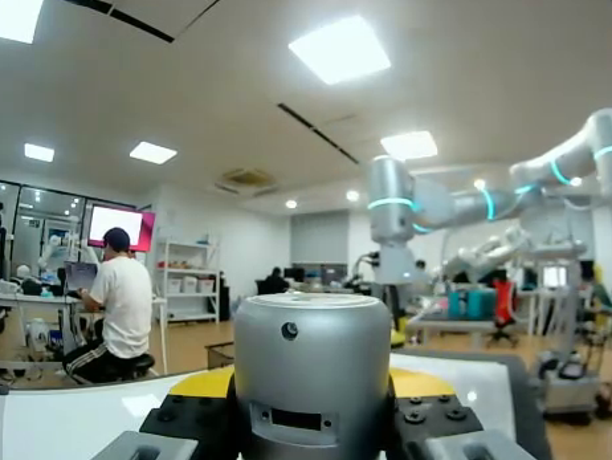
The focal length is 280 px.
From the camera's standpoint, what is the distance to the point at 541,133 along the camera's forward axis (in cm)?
229.4

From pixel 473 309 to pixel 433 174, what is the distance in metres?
2.985

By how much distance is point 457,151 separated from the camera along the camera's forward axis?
3.250 metres

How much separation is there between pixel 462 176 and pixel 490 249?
7.430 ft

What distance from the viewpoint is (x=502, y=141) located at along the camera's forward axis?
2736 mm

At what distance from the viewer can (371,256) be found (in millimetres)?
576

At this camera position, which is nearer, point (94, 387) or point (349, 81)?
point (94, 387)

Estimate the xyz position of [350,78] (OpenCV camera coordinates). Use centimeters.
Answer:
(37.5, -133.7, 219.9)

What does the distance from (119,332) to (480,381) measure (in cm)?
167.4

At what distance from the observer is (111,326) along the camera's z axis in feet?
4.160

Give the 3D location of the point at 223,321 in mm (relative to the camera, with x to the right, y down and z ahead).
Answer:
(-1608, 1738, 5044)

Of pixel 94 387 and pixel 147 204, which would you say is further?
pixel 147 204

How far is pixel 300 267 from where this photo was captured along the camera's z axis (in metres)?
6.027

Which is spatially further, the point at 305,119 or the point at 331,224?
the point at 331,224

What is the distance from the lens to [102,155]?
11.364 feet

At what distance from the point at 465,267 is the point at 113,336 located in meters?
2.162

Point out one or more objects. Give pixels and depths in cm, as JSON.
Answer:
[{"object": "probe", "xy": [310, 334], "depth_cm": 7.0}]

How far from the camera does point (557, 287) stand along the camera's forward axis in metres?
2.979
